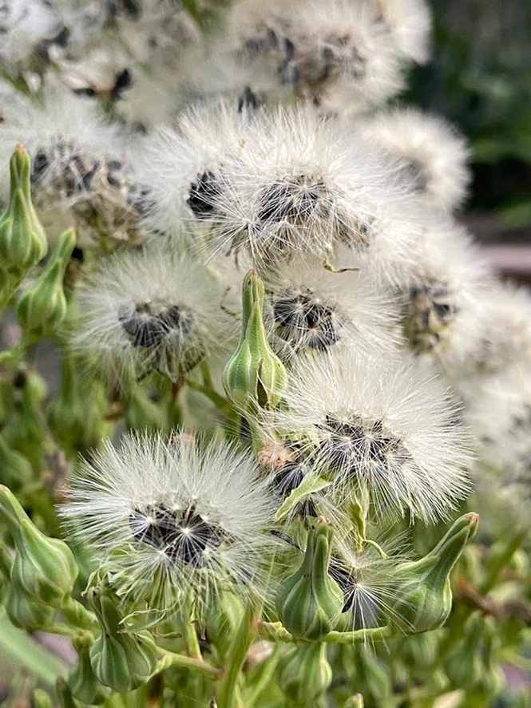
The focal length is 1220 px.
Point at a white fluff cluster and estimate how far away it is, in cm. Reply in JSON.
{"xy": [291, 189], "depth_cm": 12.8}
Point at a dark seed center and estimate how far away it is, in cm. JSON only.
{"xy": [176, 533], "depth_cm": 10.7}
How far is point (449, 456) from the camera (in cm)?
11.7
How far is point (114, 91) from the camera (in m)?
0.169
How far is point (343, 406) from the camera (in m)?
0.116
